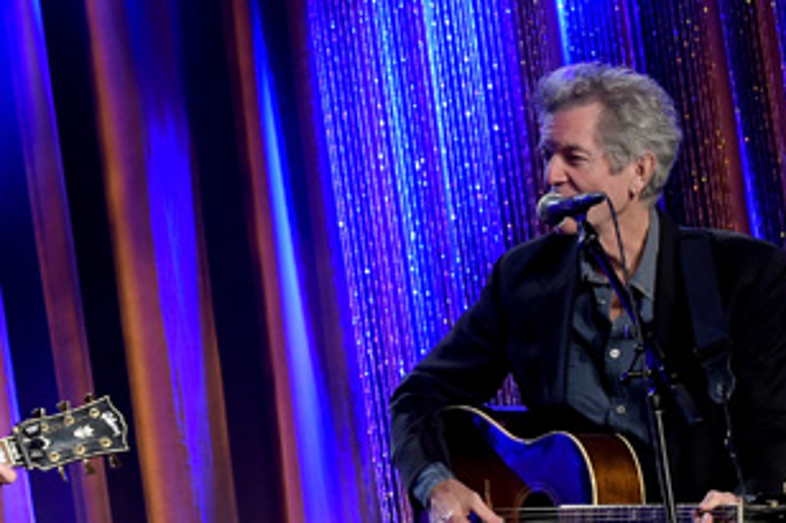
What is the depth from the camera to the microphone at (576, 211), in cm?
572.9
